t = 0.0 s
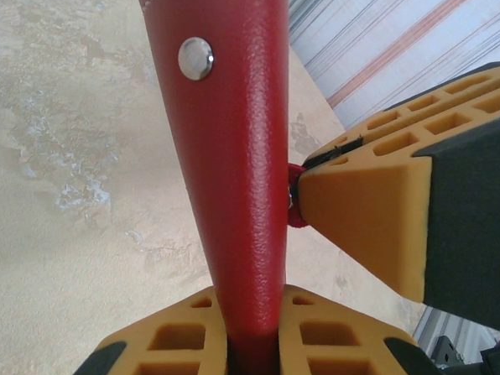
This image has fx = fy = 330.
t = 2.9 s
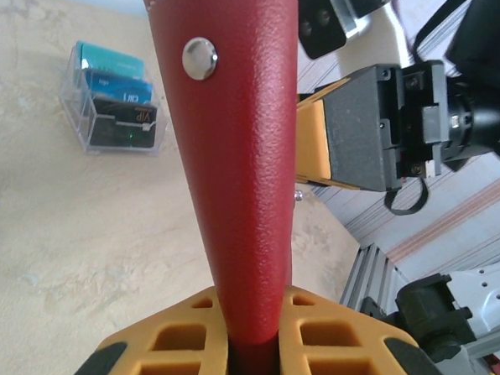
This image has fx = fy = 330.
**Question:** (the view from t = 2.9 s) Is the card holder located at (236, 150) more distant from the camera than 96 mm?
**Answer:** Nope.

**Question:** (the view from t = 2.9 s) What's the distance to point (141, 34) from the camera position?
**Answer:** 682 mm.

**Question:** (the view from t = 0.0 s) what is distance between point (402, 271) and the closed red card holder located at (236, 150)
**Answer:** 48 mm.

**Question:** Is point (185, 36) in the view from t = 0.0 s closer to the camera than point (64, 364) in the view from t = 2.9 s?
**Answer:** Yep.

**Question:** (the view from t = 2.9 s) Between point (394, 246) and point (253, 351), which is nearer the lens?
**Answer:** Point (253, 351).

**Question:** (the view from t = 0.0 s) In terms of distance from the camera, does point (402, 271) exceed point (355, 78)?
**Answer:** Nope.

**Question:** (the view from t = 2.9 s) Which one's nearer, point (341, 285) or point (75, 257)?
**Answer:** Point (75, 257).

